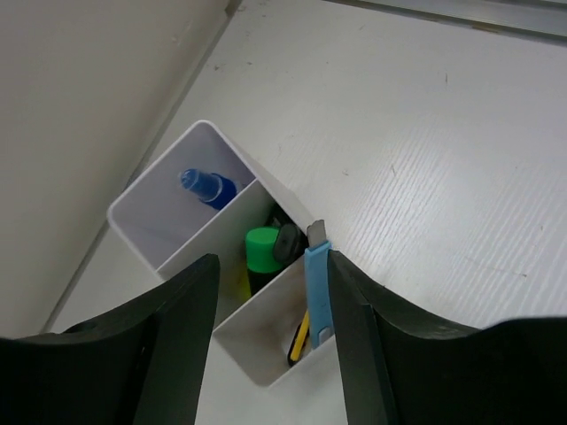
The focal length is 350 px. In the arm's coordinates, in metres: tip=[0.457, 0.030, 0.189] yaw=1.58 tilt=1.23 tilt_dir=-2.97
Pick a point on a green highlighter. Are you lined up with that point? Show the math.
Green highlighter: at (262, 266)
Spot straight below the gripper: (319, 277)
Offset right in the image ≈ -0.046 m
Offset up in the image ≈ 0.013 m
Image right, in the arm's axes = (cos(yaw), sin(yaw)) = (cos(1.58), sin(1.58)) = (-0.009, 1.000)
Image up, in the arm's axes = (-sin(yaw), cos(yaw)) = (-1.000, -0.009)
Move = offset right × image right + offset up × image up = -0.046 × (-0.009, 1.000) + 0.013 × (-1.000, -0.009) = (-0.013, -0.046) m
Goal = tip + move = (0.457, 0.030) + (-0.013, -0.046) = (0.444, -0.016) m
Distance to move = √((-0.013)² + (-0.046)²) = 0.048 m
Lined up (within 0.02 m)? 0.048 ≥ 0.02, so no
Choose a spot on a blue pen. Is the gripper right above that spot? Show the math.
Blue pen: at (322, 328)
Spot straight below the gripper: (319, 277)
Offset right in the image ≈ -0.012 m
Offset up in the image ≈ -0.027 m
Image right, in the arm's axes = (cos(yaw), sin(yaw)) = (cos(1.58), sin(1.58)) = (-0.009, 1.000)
Image up, in the arm's axes = (-sin(yaw), cos(yaw)) = (-1.000, -0.009)
Move = offset right × image right + offset up × image up = -0.012 × (-0.009, 1.000) + (-0.027) × (-1.000, -0.009) = (0.027, -0.012) m
Goal = tip + move = (0.457, 0.030) + (0.027, -0.012) = (0.484, 0.018) m
Distance to move = √(0.027² + (-0.012)²) = 0.030 m
Lined up (within 0.02 m)? 0.030 ≥ 0.02, so no
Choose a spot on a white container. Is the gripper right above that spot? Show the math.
White container: at (160, 219)
Spot straight below the gripper: (319, 277)
Offset right in the image ≈ -0.118 m
Offset up in the image ≈ 0.050 m
Image right, in the arm's axes = (cos(yaw), sin(yaw)) = (cos(1.58), sin(1.58)) = (-0.009, 1.000)
Image up, in the arm's axes = (-sin(yaw), cos(yaw)) = (-1.000, -0.009)
Move = offset right × image right + offset up × image up = -0.118 × (-0.009, 1.000) + 0.050 × (-1.000, -0.009) = (-0.049, -0.118) m
Goal = tip + move = (0.457, 0.030) + (-0.049, -0.118) = (0.408, -0.088) m
Distance to move = √((-0.049)² + (-0.118)²) = 0.128 m
Lined up (within 0.02 m)? 0.128 ≥ 0.02, so no
